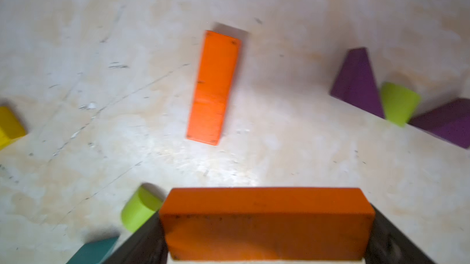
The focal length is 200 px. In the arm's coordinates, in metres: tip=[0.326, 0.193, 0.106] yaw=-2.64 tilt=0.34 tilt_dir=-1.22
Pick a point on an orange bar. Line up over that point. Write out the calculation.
Orange bar: pixel (264, 234)
Where the gripper would land: (257, 219)
Error right in the image ~ 0.002 m
Error up in the image ~ 0.001 m
Image right, in the arm's axes = (cos(yaw), sin(yaw)) = (cos(-2.64), sin(-2.64)) = (-0.877, -0.481)
Image up, in the arm's axes = (-sin(yaw), cos(yaw)) = (0.481, -0.877)
Move = error right * image right + error up * image up = 0.002 * (-0.877, -0.481) + 0.001 * (0.481, -0.877) = (-0.001, -0.002) m
New position = tip + move = (0.326, 0.193) + (-0.001, -0.002) = (0.325, 0.191) m
Length of the move = sqrt((-0.001)**2 + (-0.002)**2) = 0.002 m
Lined up before moving (within 0.02 m)? 0.002 < 0.02, so yes
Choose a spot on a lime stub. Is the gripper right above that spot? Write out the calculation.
Lime stub: pixel (400, 103)
Where the gripper would land: (257, 219)
Error right in the image ~ 0.131 m
Error up in the image ~ 0.045 m
Image right, in the arm's axes = (cos(yaw), sin(yaw)) = (cos(-2.64), sin(-2.64)) = (-0.877, -0.481)
Image up, in the arm's axes = (-sin(yaw), cos(yaw)) = (0.481, -0.877)
Move = error right * image right + error up * image up = 0.131 * (-0.877, -0.481) + 0.045 * (0.481, -0.877) = (-0.093, -0.102) m
New position = tip + move = (0.326, 0.193) + (-0.093, -0.102) = (0.233, 0.091) m
Length of the move = sqrt((-0.093)**2 + (-0.102)**2) = 0.138 m
Lined up (within 0.02 m)? 0.138 >= 0.02, so no
